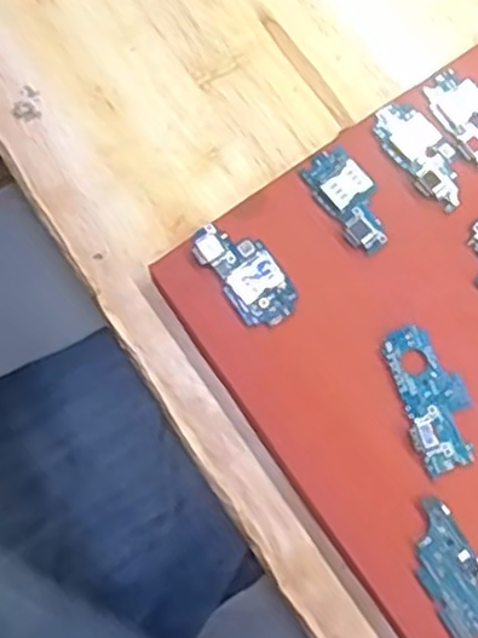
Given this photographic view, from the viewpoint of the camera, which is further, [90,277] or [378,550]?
[90,277]

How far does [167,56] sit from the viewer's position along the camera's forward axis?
0.305 metres

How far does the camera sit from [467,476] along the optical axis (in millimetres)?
256

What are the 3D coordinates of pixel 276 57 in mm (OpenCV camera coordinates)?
(14, -100, 301)

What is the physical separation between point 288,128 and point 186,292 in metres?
0.073

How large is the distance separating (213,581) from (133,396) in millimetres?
98

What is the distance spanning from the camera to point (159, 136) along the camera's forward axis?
0.297 m

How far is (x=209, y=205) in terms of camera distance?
291mm

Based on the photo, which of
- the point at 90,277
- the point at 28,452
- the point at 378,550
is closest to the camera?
the point at 378,550

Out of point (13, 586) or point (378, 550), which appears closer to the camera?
point (378, 550)

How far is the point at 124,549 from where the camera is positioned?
40.5cm

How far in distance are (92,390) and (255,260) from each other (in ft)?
0.521

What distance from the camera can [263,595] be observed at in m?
0.874

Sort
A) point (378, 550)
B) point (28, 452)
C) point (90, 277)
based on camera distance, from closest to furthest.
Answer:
point (378, 550) < point (90, 277) < point (28, 452)

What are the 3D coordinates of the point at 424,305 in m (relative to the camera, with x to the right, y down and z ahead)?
(0.062, -0.004, 0.268)

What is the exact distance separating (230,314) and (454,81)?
0.117 meters

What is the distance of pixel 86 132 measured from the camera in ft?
0.982

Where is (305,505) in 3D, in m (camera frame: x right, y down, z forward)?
(0.021, 0.056, 0.261)

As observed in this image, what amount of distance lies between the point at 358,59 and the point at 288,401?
132mm

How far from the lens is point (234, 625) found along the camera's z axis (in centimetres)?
86.5

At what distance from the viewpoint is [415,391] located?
262 millimetres

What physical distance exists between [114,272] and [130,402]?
12.2 cm

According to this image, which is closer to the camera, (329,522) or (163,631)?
(329,522)
